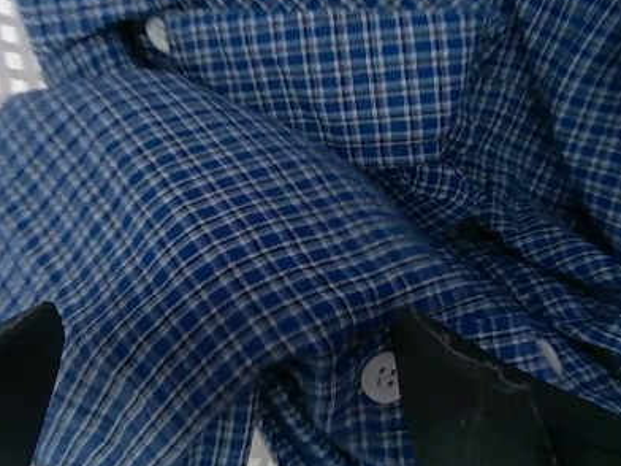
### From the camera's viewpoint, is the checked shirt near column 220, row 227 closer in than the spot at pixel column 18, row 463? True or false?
false

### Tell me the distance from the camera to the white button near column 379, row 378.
approx. 6.1 inches

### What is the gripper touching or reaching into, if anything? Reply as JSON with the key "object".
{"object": "checked fabric"}

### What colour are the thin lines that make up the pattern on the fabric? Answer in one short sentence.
The thin lines are white.

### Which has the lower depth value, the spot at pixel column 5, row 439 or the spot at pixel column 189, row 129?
the spot at pixel column 5, row 439

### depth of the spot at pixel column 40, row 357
approx. 5.1 inches

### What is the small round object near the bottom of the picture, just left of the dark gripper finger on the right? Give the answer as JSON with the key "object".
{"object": "button"}

